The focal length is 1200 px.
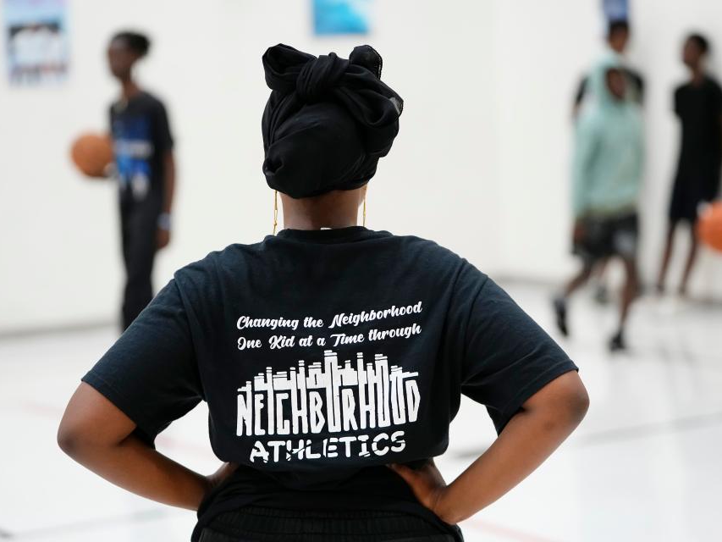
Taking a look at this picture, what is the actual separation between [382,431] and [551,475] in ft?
11.2

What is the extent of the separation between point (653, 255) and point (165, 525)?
628 centimetres

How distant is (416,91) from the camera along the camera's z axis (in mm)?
10836

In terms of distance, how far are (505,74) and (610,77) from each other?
3.64 m

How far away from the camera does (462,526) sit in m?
4.46

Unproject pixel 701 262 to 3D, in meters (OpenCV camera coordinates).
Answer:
(2.67, -0.07, 9.43)

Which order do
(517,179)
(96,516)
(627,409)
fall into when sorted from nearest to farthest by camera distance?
1. (96,516)
2. (627,409)
3. (517,179)

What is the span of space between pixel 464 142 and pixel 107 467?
31.5ft

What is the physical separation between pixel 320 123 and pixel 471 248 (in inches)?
386

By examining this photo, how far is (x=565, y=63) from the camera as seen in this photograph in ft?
34.9

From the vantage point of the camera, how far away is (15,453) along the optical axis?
18.8 feet

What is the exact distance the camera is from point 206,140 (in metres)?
9.82

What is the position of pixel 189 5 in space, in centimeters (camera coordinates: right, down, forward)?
(-138, -213, 964)

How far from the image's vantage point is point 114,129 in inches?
263

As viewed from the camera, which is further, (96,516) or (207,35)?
(207,35)

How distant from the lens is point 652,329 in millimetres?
8571

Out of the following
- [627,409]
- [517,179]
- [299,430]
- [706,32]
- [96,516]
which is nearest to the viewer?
[299,430]

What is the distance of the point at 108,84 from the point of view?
30.9 ft

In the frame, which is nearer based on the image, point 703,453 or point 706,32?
point 703,453

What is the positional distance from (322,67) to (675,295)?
315 inches

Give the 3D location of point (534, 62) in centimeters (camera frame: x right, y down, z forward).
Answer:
(158, -191, 1098)

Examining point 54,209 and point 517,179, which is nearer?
point 54,209

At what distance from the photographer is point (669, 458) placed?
5208 millimetres
